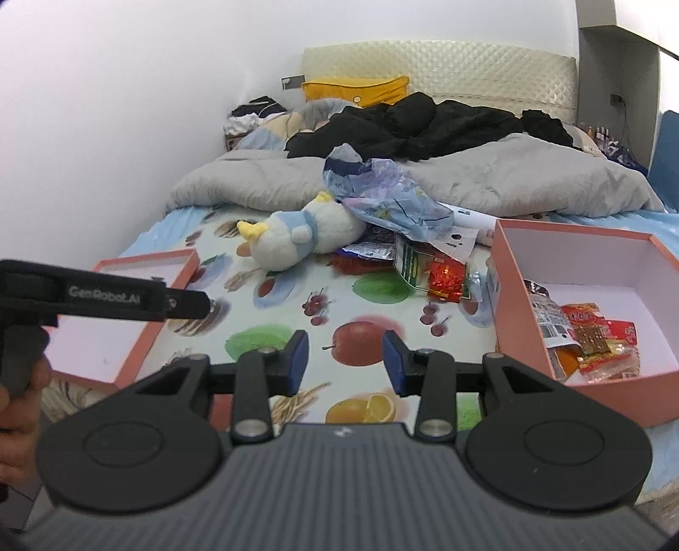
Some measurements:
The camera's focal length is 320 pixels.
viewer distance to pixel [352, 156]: 23 inches.
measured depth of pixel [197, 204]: 35 inches.
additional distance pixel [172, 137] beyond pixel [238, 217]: 23 inches.
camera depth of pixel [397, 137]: 34 inches.
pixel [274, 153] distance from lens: 44 inches.
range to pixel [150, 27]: 39 inches.
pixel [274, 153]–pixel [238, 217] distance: 17 inches.
